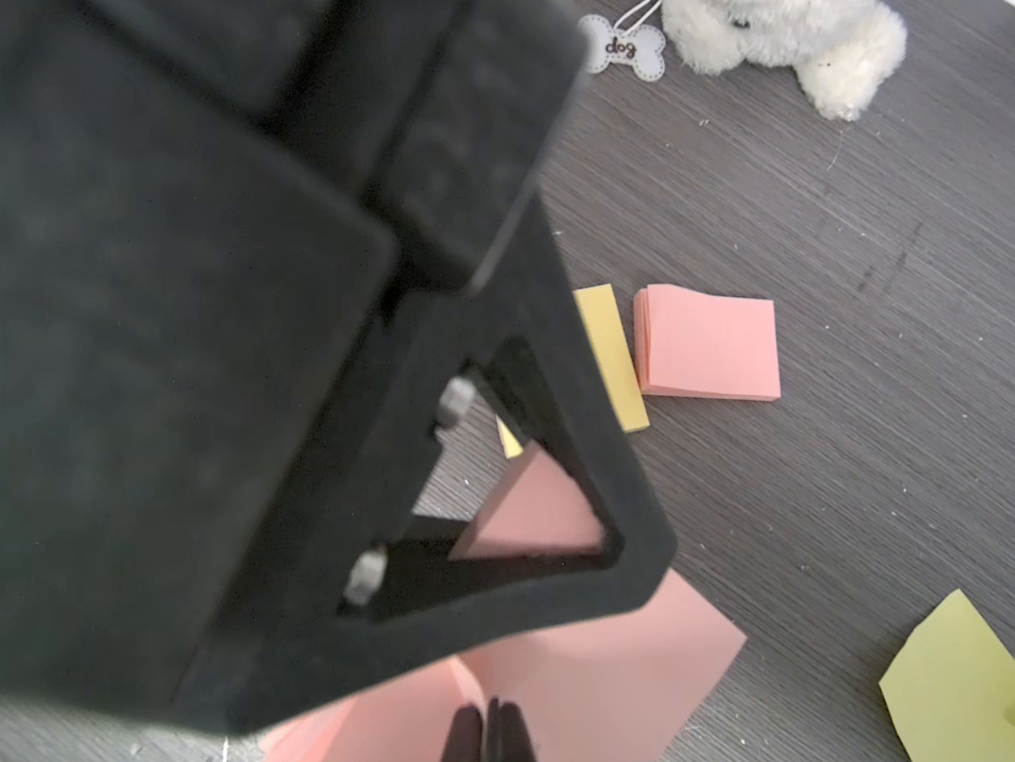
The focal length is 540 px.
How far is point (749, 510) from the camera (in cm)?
28.0
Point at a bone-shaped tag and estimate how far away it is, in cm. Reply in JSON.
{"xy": [632, 48], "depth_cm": 32.4}
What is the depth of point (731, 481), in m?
0.282
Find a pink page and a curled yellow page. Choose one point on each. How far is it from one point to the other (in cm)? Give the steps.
Pink page: pixel (703, 337), depth ≈ 28.1 cm
Curled yellow page: pixel (966, 710), depth ≈ 26.4 cm
Gap across the image ≈ 21.1 cm
Depth gap = 28.1 - 26.4 = 1.7 cm
Distance = √(gap across the image² + depth gap²) = √(21.1² + 1.7²) = 21.2 cm
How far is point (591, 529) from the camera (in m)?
0.094
